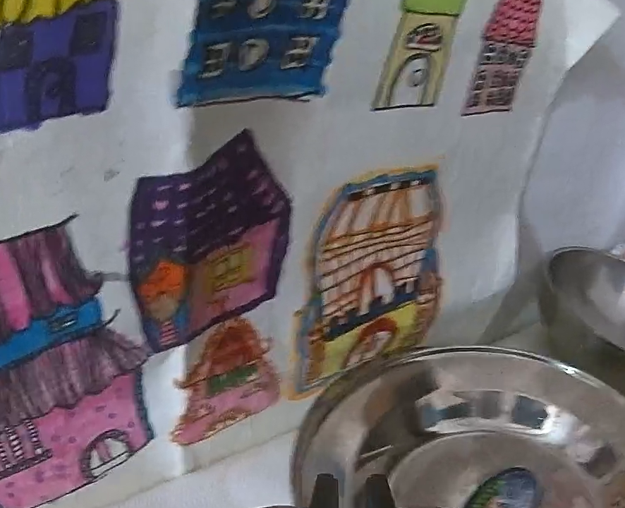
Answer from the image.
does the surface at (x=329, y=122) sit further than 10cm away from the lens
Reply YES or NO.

YES

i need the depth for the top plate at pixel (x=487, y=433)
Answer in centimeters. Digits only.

21

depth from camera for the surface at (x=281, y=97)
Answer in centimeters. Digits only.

17

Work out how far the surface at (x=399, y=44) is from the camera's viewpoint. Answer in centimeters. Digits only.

18

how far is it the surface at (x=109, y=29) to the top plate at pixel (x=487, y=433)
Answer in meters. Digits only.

0.21

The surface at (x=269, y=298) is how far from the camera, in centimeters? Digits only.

20

